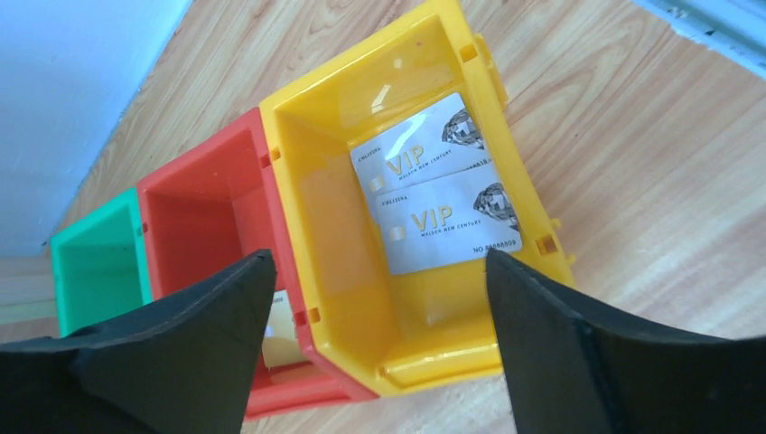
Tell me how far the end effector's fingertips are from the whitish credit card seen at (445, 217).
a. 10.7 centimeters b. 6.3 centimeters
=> a.
